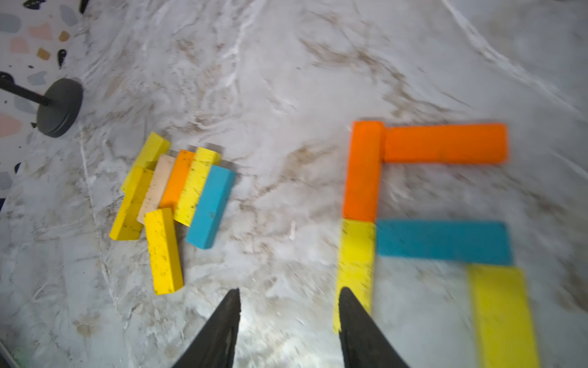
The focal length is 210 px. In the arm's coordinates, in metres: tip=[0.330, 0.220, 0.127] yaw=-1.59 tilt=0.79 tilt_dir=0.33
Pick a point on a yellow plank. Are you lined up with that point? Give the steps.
Yellow plank: pixel (356, 261)
Where the gripper would land if lowered vertically: (329, 271)
Error right in the image ≈ 0.025 m
Error up in the image ≈ 0.010 m
Image right, in the arm's axes = (cos(yaw), sin(yaw)) = (cos(-1.59), sin(-1.59)) = (-0.019, -1.000)
Image up, in the arm's axes = (-sin(yaw), cos(yaw)) = (1.000, -0.019)
Move = error right · image right + error up · image up = 0.025 · (-0.019, -1.000) + 0.010 · (1.000, -0.019) = (0.010, -0.025) m
Goal = tip + move = (0.330, 0.220) + (0.010, -0.025) = (0.340, 0.195) m
Length of the move = √(0.010² + (-0.025)²) = 0.027 m
Lined up (within 0.02 m)? 0.027 ≥ 0.02, so no
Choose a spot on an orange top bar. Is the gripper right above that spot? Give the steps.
Orange top bar: pixel (445, 142)
Where the gripper would land if lowered vertically: (329, 271)
Error right in the image ≈ 0.104 m
Error up in the image ≈ 0.101 m
Image right, in the arm's axes = (cos(yaw), sin(yaw)) = (cos(-1.59), sin(-1.59)) = (-0.019, -1.000)
Image up, in the arm's axes = (-sin(yaw), cos(yaw)) = (1.000, -0.019)
Move = error right · image right + error up · image up = 0.104 · (-0.019, -1.000) + 0.101 · (1.000, -0.019) = (0.099, -0.106) m
Goal = tip + move = (0.330, 0.220) + (0.099, -0.106) = (0.429, 0.114) m
Length of the move = √(0.099² + (-0.106)²) = 0.145 m
Lined up (within 0.02 m)? 0.145 ≥ 0.02, so no
